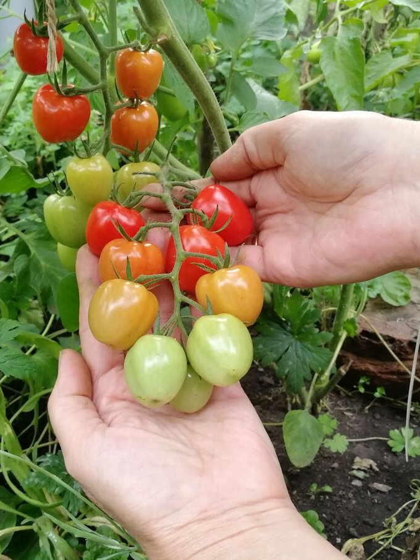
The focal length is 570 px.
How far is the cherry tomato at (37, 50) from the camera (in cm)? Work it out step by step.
Edge pixels: (27, 23), (27, 74)
True span ≈ 2.5 cm
Span in pixels = 74 - 23 = 51 px
Depth = focal length × true span / span in pixels = 570 × 2.5 / 51 = 27.9 cm
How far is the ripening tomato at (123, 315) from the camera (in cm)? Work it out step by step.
Edge pixels: (122, 279), (122, 351)
True span ≈ 3.2 cm
Span in pixels = 351 - 279 = 72 px
Depth = focal length × true span / span in pixels = 570 × 3.2 / 72 = 25.3 cm
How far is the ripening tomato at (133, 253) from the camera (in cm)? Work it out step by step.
Edge pixels: (98, 261), (164, 254)
True span ≈ 3.1 cm
Span in pixels = √((164 - 98)² + (261 - 254)²) = 66 px
Depth = focal length × true span / span in pixels = 570 × 3.1 / 66 = 26.8 cm
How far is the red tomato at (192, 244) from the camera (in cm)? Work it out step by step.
Edge pixels: (220, 236), (180, 289)
True span ≈ 3.2 cm
Span in pixels = √((220 - 180)² + (289 - 236)²) = 66 px
Depth = focal length × true span / span in pixels = 570 × 3.2 / 66 = 27.6 cm
